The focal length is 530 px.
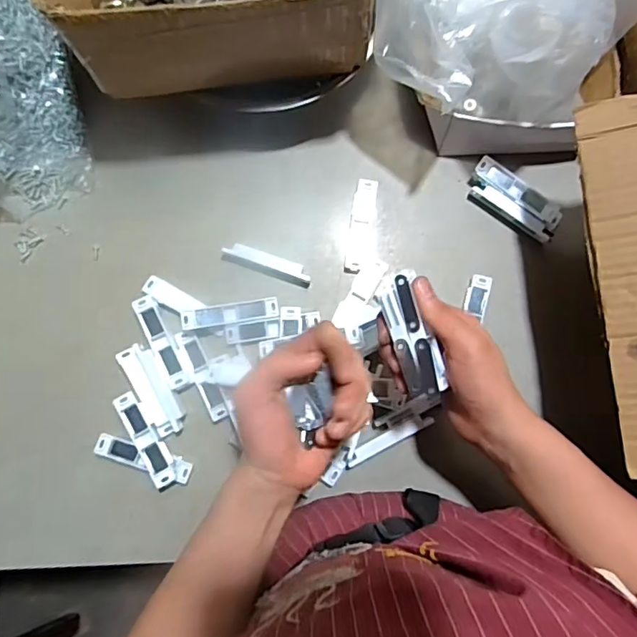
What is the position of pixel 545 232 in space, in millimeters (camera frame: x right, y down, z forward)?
(235, -89, 532)

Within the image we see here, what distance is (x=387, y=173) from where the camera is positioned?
55.4 cm

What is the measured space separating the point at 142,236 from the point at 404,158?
0.289m

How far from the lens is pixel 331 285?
547mm

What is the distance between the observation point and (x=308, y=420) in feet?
1.277

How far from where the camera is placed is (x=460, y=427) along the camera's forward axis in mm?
407

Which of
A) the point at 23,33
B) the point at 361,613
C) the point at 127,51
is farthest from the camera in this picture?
the point at 23,33

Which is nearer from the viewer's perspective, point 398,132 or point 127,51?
point 127,51

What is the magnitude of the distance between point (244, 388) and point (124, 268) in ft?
0.857

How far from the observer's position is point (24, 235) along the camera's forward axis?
0.560 m

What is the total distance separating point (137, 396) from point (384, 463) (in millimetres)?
247

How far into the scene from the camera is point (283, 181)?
558 mm

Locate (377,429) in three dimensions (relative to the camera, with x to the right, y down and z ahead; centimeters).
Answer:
(5.9, 10.7, 52.3)

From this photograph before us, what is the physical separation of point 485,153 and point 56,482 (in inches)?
21.50

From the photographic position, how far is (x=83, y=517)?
53.9 centimetres

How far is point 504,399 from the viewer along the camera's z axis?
37.9 cm

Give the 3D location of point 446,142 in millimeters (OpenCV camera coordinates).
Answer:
(137, -187, 546)

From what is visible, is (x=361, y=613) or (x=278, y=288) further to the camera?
(x=278, y=288)

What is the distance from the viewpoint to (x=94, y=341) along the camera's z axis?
0.562m

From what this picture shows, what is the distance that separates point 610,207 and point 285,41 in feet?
0.947

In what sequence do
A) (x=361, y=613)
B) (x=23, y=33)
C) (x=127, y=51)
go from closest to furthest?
(x=361, y=613)
(x=127, y=51)
(x=23, y=33)

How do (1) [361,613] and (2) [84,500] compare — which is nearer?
(1) [361,613]

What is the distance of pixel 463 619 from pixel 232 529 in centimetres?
18.9
